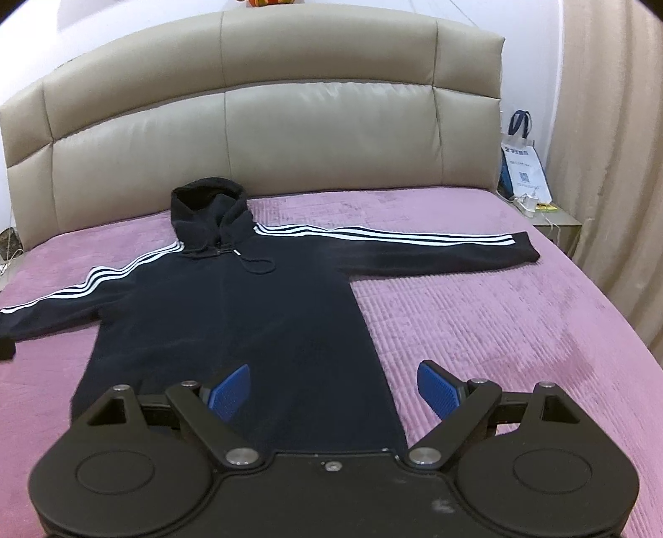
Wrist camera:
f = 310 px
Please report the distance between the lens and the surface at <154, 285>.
57.5 centimetres.
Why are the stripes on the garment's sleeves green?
The stripes are white, not green.
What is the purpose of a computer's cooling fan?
It moves air to carry heat away from the internal components.
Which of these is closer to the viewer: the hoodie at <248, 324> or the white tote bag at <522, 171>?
The hoodie.
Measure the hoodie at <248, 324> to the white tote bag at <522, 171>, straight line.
133.1 centimetres.
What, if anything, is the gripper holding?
It does not appear to hold anything.
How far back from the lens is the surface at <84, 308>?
49.8 centimetres.
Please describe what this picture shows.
A black hooded top with striped sleeves is spread out on a bed with a pink cover and a beige padded headboard, with a dark gripper in the foreground and a bedside table and curtain to the right.
